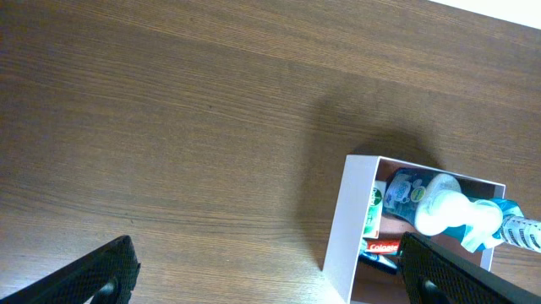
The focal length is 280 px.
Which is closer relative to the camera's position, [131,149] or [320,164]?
[131,149]

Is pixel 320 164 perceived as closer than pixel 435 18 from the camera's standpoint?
Yes

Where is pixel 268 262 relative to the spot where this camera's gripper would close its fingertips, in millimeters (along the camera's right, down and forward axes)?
(-4, 131, 317)

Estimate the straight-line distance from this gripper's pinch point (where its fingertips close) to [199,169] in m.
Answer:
0.319

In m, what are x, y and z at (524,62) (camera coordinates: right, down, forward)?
(0.444, -0.158, 0.478)

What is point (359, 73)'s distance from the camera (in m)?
0.432

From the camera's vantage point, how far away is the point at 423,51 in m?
0.449

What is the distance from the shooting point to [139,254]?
0.385 m

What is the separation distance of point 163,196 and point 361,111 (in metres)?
0.325

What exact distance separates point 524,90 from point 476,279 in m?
0.592

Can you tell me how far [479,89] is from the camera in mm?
465

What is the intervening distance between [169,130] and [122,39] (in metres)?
0.142

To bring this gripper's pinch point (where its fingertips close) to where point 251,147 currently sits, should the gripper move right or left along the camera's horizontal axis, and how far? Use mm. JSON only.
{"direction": "left", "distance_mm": 29}

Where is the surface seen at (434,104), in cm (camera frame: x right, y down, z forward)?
(27.1, -8.1, 45.2)

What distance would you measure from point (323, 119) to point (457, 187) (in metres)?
0.199

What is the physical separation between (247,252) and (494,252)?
430 mm

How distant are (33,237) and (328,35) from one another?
508mm

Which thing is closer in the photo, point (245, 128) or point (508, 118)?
point (245, 128)

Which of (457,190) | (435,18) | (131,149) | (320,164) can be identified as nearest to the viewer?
(457,190)

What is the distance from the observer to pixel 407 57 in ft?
1.458

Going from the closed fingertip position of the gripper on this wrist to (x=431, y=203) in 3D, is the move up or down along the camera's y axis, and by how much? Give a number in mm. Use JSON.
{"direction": "down", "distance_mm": 28}

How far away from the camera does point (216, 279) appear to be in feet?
1.316

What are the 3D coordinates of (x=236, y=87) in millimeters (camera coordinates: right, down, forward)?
(-52, -96, 404)

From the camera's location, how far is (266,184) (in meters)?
0.411

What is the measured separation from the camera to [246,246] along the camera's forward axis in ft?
1.336

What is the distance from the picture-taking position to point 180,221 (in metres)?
0.393

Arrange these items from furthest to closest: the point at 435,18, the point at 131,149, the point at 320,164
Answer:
1. the point at 435,18
2. the point at 320,164
3. the point at 131,149
